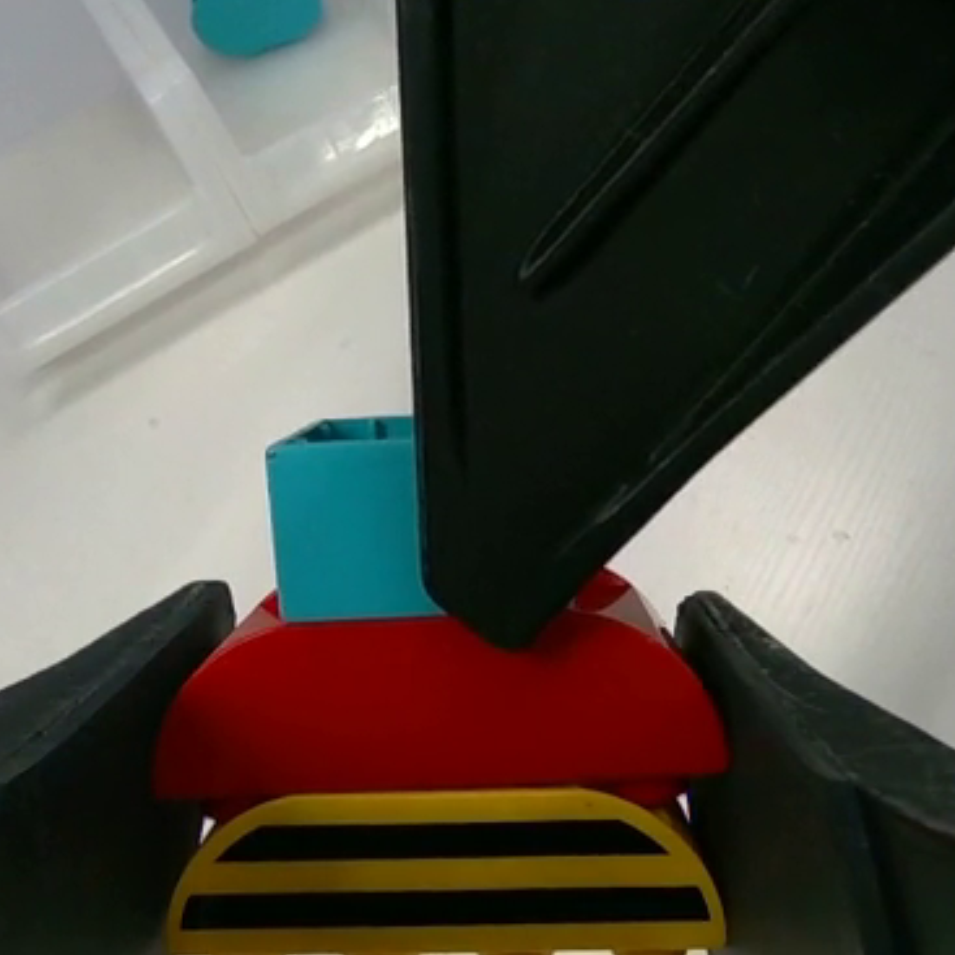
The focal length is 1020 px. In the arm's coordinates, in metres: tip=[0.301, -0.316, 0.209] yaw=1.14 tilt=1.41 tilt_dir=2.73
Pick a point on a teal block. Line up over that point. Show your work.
Teal block: pixel (347, 474)
Where the gripper would land: (446, 613)
Offset right in the image ~ 0.000 m
Offset up in the image ~ -0.005 m (measured parallel to the ground, though from here the point appears above the landing spot)
Image right, in the arm's axes = (cos(yaw), sin(yaw)) = (cos(1.14), sin(1.14)) = (0.418, 0.909)
Image up, in the arm's axes = (-sin(yaw), cos(yaw)) = (-0.909, 0.418)
Move = offset right * image right + offset up * image up = 0.000 * (0.418, 0.909) + (-0.005) * (-0.909, 0.418) = (0.005, -0.002) m
Target = tip + move = (0.301, -0.316) + (0.005, -0.002) = (0.306, -0.318) m
Distance to move = sqrt(0.005**2 + (-0.002)**2) = 0.005 m
Lined up already (within 0.02 m)? 0.005 < 0.02, so yes
